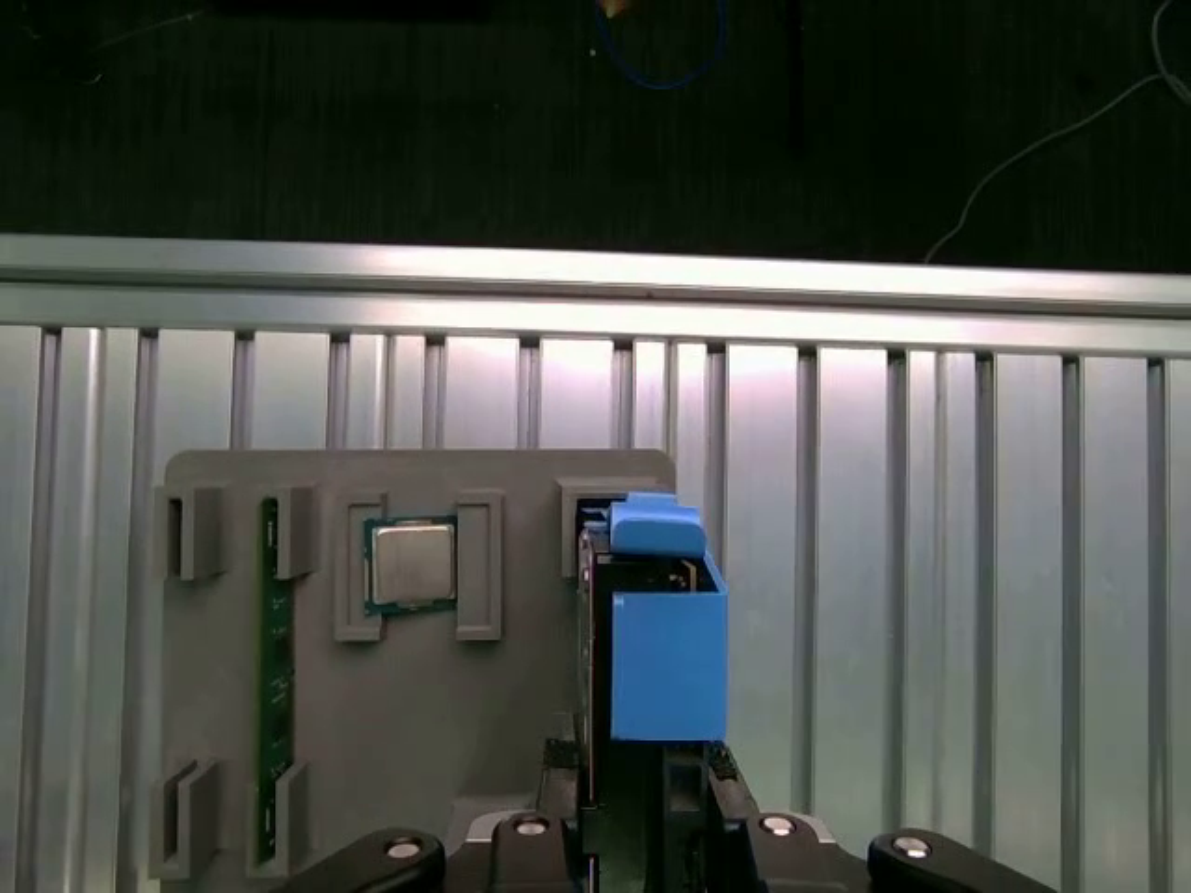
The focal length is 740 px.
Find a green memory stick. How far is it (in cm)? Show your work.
Pixel: (274, 679)
Edge pixels: (273, 855), (278, 505)
Span in pixels = √((278 − 273)² + (855 − 505)²) = 350 px
True span ≈ 13.1 cm
Depth = focal length × true span / span in pixels = 740 × 13.1 / 350 = 27.7 cm
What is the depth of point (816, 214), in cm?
114.0
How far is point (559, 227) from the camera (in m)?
1.121
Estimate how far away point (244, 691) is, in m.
0.291
